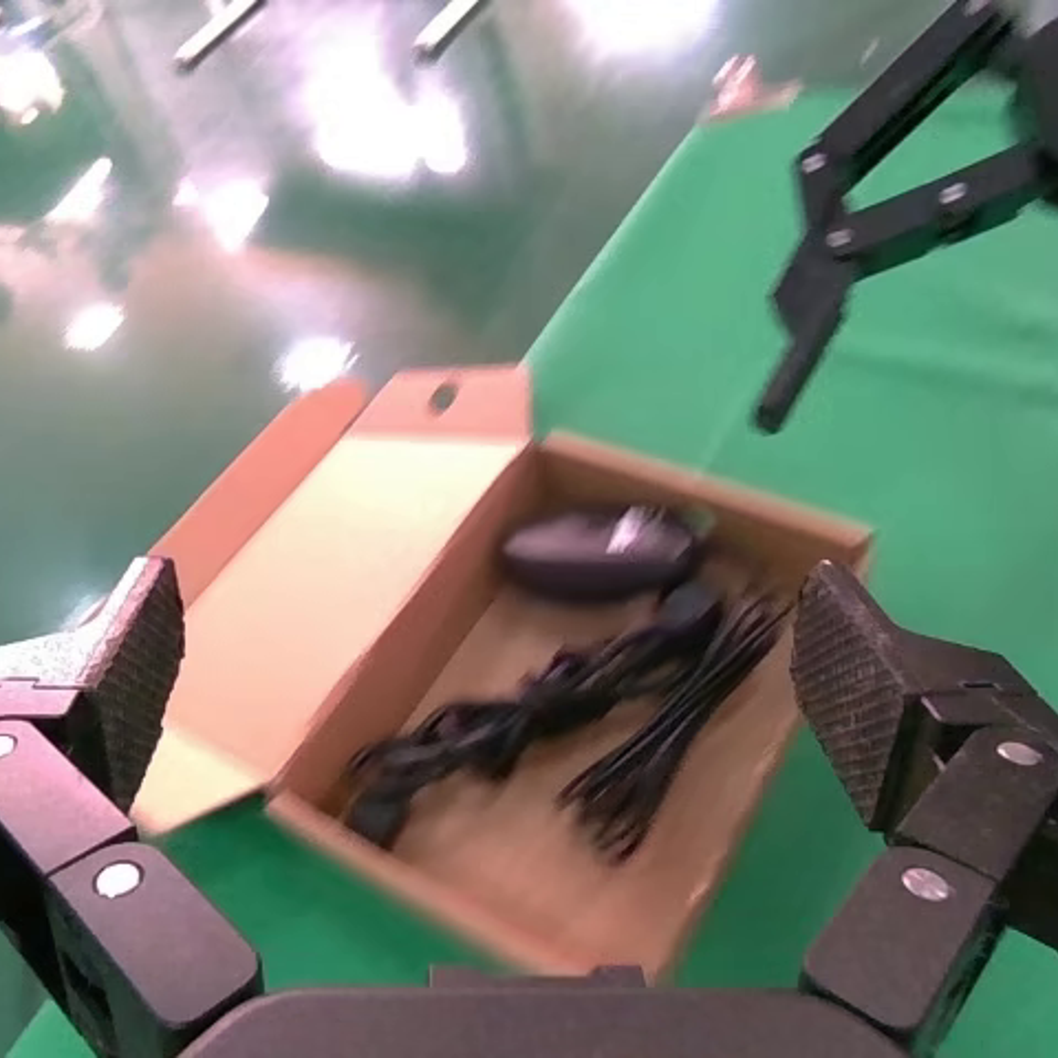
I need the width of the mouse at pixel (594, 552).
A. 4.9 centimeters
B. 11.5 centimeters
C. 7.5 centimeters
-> A. 4.9 centimeters
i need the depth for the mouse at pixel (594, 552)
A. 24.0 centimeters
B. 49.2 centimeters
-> B. 49.2 centimeters
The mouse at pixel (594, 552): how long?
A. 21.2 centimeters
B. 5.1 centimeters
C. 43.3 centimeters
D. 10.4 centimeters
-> D. 10.4 centimeters
